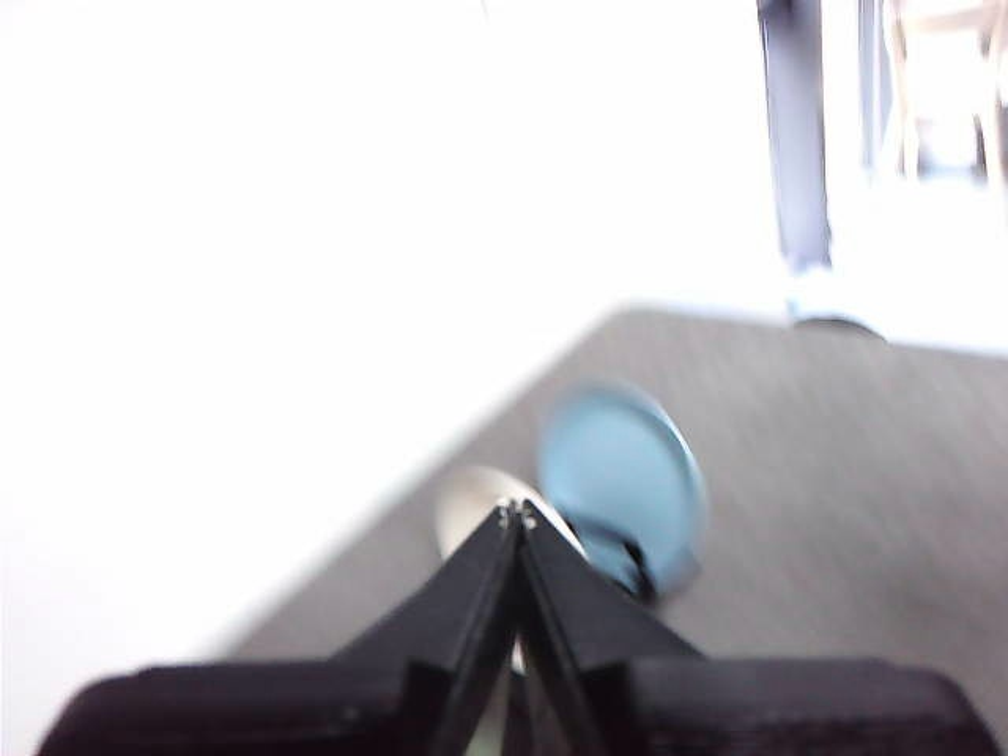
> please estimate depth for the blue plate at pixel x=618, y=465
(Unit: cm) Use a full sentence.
From where the picture was taken, the blue plate at pixel x=618, y=465 is about 75.4 centimetres away.
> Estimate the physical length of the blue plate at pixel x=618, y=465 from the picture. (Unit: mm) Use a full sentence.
A ruler laid along the blue plate at pixel x=618, y=465 would read about 224 millimetres.
